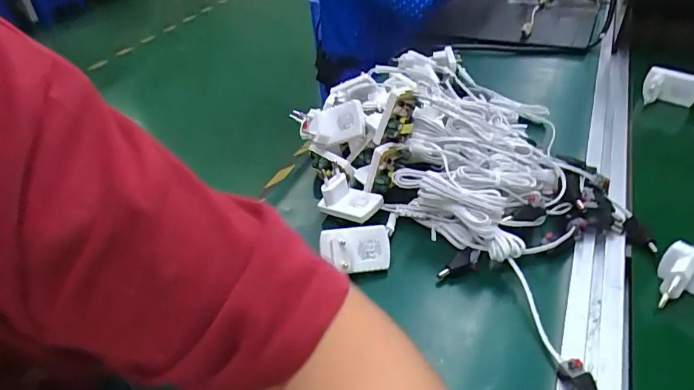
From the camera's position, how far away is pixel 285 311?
0.653 feet

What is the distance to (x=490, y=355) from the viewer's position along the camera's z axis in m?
0.34

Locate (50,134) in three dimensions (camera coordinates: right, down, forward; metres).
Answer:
(-0.111, -0.023, 0.172)

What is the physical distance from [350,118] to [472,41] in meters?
0.41

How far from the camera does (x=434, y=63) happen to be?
0.67 metres

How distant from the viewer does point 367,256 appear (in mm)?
401

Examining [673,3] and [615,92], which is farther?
[673,3]

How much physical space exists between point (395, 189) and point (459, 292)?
0.12m

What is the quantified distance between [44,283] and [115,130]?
0.07 meters

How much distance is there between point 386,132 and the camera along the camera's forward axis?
454mm

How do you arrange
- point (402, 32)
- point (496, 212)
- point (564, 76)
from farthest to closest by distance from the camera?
1. point (402, 32)
2. point (564, 76)
3. point (496, 212)

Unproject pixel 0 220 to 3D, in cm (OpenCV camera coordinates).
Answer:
(-11.8, 0.9, 15.7)

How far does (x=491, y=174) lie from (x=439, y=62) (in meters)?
0.31

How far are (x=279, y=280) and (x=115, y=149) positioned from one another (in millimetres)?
88

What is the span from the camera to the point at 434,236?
43.9cm

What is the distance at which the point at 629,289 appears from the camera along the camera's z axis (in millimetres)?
401

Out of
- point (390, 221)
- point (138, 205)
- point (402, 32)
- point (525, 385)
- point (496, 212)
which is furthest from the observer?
point (402, 32)

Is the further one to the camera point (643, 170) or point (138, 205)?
point (643, 170)

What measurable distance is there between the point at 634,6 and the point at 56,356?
881 millimetres

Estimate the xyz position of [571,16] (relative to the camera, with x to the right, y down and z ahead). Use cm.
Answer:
(40.9, -32.5, 83.6)

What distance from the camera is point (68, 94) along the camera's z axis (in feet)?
0.60

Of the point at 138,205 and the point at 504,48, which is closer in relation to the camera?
the point at 138,205

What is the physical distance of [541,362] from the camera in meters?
0.33
